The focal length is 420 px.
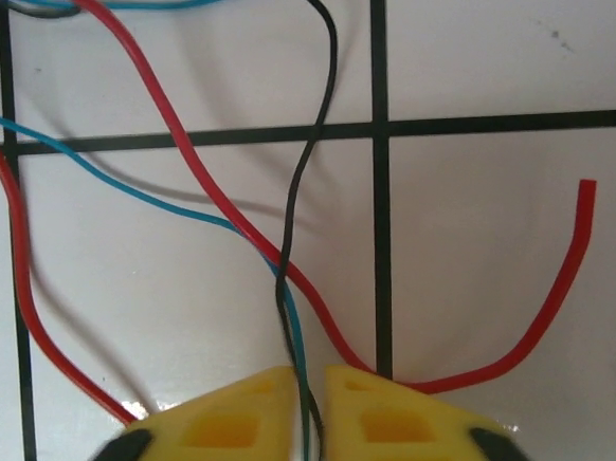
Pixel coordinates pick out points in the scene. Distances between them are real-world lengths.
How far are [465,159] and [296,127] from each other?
0.136 ft

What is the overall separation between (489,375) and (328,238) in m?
0.052

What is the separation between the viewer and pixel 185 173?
10.8 centimetres

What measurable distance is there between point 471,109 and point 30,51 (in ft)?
0.382

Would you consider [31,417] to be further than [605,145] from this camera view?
Yes

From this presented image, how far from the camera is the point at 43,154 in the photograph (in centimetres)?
11.2

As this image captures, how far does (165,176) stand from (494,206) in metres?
0.083

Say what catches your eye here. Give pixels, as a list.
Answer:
- black wire [301, 165]
- red wire [175, 133]
- blue wire [118, 184]

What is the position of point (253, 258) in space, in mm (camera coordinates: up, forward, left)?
(-7, 107, 14)

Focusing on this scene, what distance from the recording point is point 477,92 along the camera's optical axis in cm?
9.9

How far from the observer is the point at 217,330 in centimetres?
10.9

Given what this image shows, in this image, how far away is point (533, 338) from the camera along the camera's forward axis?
10.1cm

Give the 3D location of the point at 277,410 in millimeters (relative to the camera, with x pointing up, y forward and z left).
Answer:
(-30, 70, 5)

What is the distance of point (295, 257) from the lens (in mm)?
106

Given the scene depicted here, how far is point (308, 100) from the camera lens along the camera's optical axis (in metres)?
0.103

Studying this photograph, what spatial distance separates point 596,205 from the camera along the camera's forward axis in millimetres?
97
